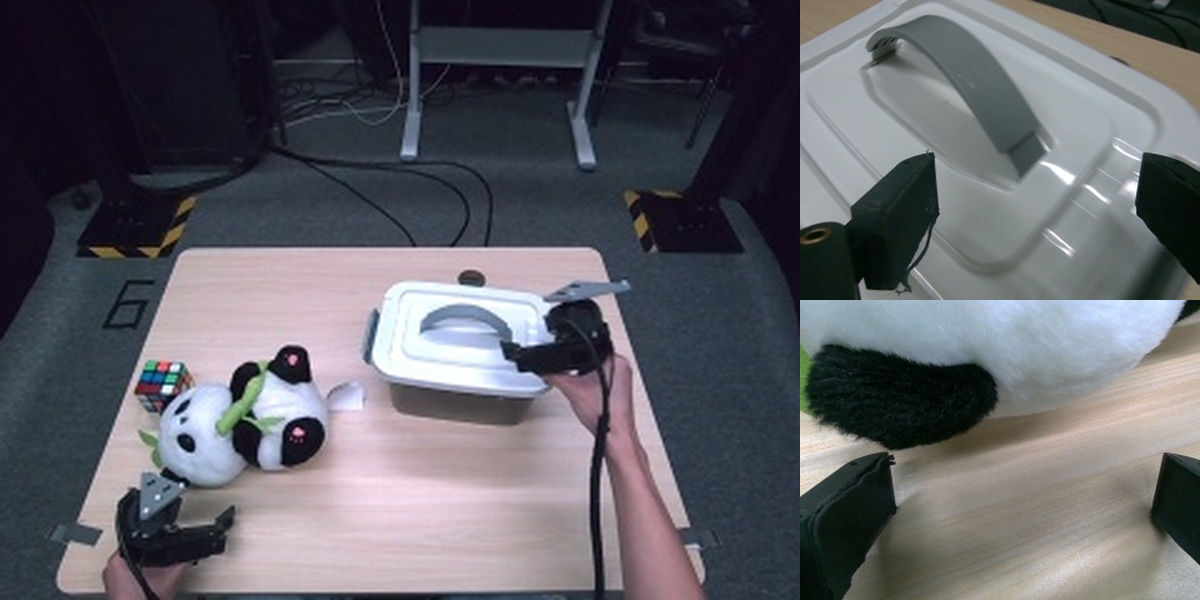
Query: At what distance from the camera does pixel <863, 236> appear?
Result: Pixel <863, 236> sits about 6.3 cm away.
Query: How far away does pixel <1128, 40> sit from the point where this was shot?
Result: It's 36.1 cm away.
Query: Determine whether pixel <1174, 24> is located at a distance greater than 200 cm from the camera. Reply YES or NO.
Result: NO.
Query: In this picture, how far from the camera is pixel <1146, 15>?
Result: Its depth is about 138.5 cm.
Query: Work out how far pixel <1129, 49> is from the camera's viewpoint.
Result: It's about 35.2 cm away.
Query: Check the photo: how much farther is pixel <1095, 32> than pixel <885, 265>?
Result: About 31.2 cm further away.
